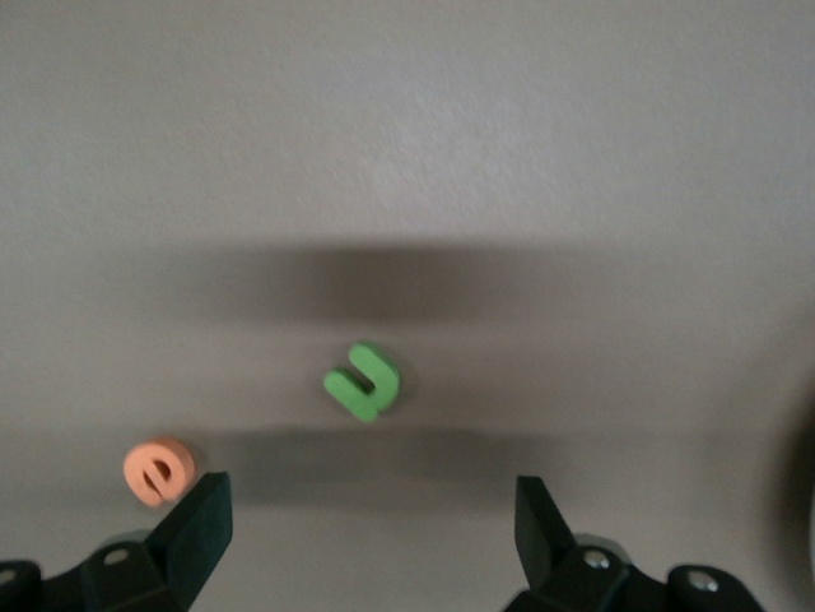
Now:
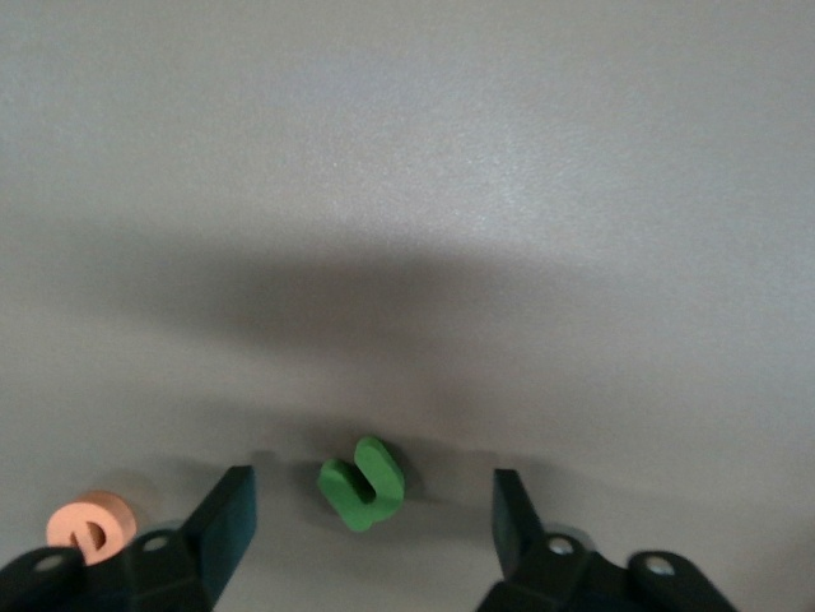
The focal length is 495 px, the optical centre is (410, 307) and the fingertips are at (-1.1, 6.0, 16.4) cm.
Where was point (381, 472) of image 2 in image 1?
[375, 366]
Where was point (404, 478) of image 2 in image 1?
[397, 370]
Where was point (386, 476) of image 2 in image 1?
[380, 368]
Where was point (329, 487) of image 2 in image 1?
[335, 388]
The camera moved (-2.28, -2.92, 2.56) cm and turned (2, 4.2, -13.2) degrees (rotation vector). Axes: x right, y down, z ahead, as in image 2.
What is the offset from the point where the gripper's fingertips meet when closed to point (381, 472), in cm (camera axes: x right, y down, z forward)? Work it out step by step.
In image 1: (375, 366)
Lens distortion: small
With the camera's turn undone = (375, 366) rotated by (-2, -4.2, 13.2) degrees = (324, 370)
Shift in y = 370 - 472 = -102 px
Pixels from centre = 370 - 307 = 63 px
Depth = (focal length × move down - pixels from centre × move ahead) / shift = (495 × (-2.92) - 63 × 2.56) / (-102) = (-1445.4 - 161.28) / (-102) = -1606.68 / (-102) = 15.8 cm
Right of the camera = (x - centre x) × depth / focal length = (381 - 410) × 15.8 / 495 = -0.9 cm
Down from the camera = (y - centre y) × depth / focal length = (472 - 307) × 15.8 / 495 = 5.3 cm
Offset = (right, down, depth) - fingertips = (-0.9, 5.3, 15.8) - (-1.1, 6.0, 16.4) = (0.2, -0.7, -0.6) cm
Between the fingers? yes
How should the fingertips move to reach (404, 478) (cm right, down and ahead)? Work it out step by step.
In image 1: (397, 370)
Lens distortion: small
With the camera's turn undone = (397, 370) rotated by (-2, -4.2, 13.2) degrees = (344, 379)
Shift in y = 379 - 478 = -99 px
Pixels from centre = 379 - 307 = 72 px
Depth = (focal length × move down - pixels from centre × move ahead) / shift = (495 × (-2.92) - 72 × 2.56) / (-99) = (-1445.4 - 184.32) / (-99) = -1629.72 / (-99) = 16.5 cm
Right of the camera = (x - centre x) × depth / focal length = (404 - 410) × 16.5 / 495 = -0.2 cm
Down from the camera = (y - centre y) × depth / focal length = (478 - 307) × 16.5 / 495 = 5.7 cm
Offset = (right, down, depth) - fingertips = (-0.2, 5.7, 16.5) - (-1.1, 6.0, 16.4) = (0.9, -0.3, 0.1) cm
Between the fingers? yes
